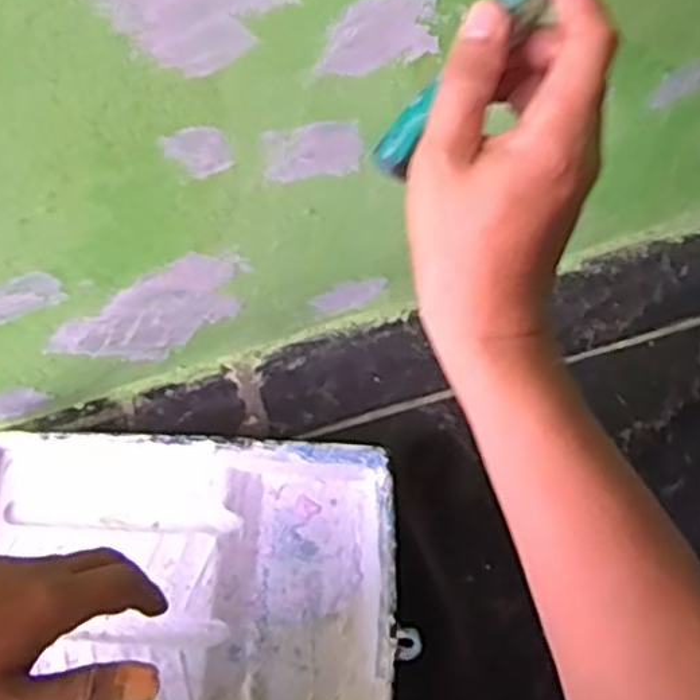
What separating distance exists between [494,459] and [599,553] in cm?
5.3

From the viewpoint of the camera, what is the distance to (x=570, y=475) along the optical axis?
33.3 centimetres

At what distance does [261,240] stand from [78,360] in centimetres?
19.6

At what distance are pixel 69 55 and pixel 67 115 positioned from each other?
0.042 metres

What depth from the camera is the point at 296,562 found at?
28.34 inches

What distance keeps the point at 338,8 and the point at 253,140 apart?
10.0 cm

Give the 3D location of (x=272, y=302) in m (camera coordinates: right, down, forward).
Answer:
(-0.063, -0.040, 0.704)

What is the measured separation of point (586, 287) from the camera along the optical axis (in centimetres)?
77.8

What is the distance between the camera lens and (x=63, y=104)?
15.91 inches

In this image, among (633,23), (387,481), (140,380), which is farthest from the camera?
(140,380)

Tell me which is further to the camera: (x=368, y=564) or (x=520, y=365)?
(x=368, y=564)

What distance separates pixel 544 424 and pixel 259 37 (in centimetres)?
22.2

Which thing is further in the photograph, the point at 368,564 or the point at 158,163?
the point at 368,564

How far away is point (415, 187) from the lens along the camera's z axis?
340mm

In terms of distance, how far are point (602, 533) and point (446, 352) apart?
92 mm

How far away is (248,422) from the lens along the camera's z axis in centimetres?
75.3

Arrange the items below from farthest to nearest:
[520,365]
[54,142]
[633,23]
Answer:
[633,23]
[54,142]
[520,365]

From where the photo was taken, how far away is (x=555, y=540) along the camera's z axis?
341 mm

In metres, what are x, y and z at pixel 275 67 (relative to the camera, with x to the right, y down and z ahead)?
(-0.037, -0.141, 0.427)

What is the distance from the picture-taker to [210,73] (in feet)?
1.361

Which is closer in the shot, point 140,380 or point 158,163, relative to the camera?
point 158,163

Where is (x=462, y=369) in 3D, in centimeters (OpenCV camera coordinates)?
(4.5, 0.8, 34.6)

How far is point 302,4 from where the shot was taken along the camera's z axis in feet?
1.270
